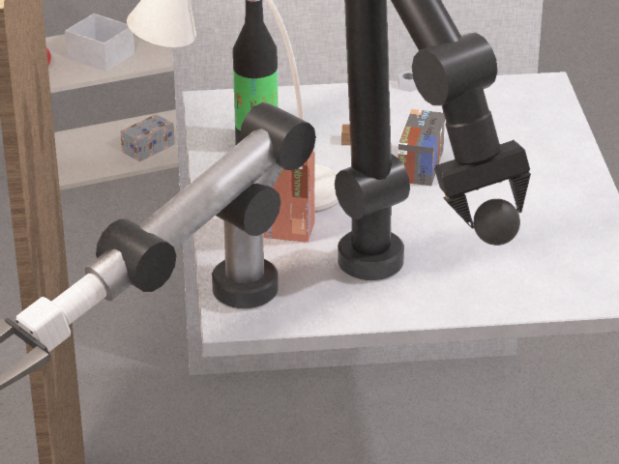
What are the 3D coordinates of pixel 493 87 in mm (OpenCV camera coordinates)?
(340, -267, 3402)

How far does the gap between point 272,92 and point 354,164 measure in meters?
0.389

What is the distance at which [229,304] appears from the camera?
111.48 inches

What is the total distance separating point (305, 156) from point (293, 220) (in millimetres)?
211

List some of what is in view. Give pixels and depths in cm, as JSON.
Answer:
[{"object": "nut", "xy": [406, 81], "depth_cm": 338.1}]

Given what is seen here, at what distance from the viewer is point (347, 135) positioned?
10.573ft

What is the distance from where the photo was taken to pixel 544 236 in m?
2.996

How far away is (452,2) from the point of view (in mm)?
3648

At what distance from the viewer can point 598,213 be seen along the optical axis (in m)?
3.053

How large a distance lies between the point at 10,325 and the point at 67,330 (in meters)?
0.080

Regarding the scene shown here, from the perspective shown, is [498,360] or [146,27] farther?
[498,360]

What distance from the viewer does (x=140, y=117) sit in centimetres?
502.0

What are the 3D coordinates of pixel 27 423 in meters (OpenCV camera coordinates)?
(-0.607, 0.413, 3.970)

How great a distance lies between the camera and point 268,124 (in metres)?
2.748

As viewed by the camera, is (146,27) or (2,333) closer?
(2,333)

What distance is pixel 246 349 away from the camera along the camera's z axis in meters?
2.780

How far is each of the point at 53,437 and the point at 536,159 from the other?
0.955 m

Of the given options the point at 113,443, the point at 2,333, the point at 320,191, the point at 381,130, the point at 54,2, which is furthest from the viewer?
the point at 54,2
